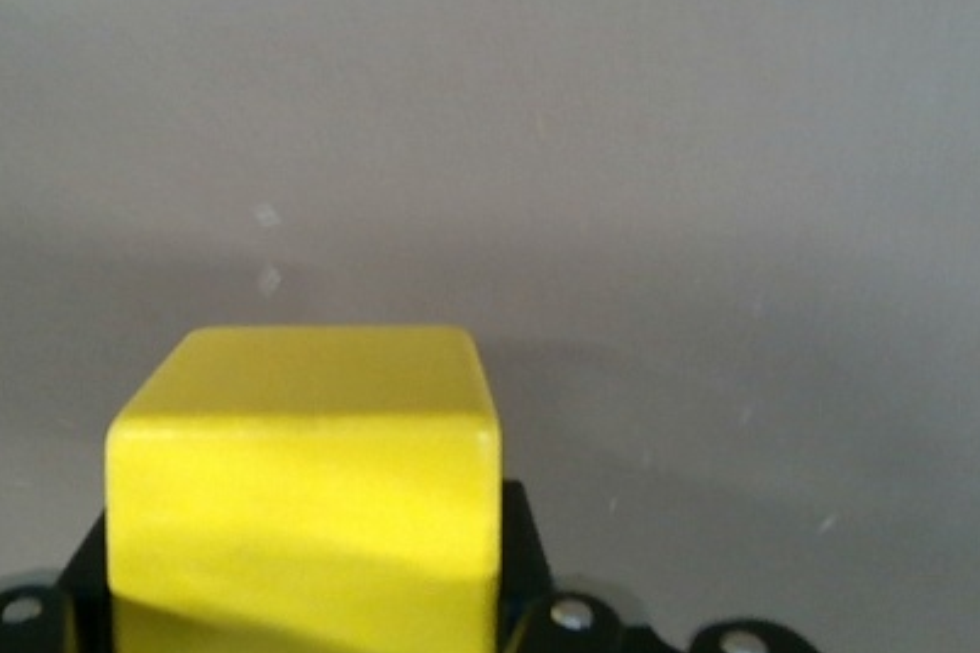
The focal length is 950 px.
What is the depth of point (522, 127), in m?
0.219
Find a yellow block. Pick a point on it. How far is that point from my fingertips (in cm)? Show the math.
Where the fingertips would meet: pixel (329, 532), depth ≈ 16.4 cm
Yellow block: pixel (301, 500), depth ≈ 11.6 cm
Ahead = object depth − fingertip depth = 11.6 − 16.4 = -4.8 cm
Right of the fingertips ≈ 0.0 cm
Down from the fingertips ≈ -2.1 cm
Distance = √(ahead² + right² + down²) = √((-4.8)² + 0.0² + (-2.1)²) = 5.2 cm
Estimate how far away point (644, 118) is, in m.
0.217
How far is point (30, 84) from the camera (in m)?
0.222
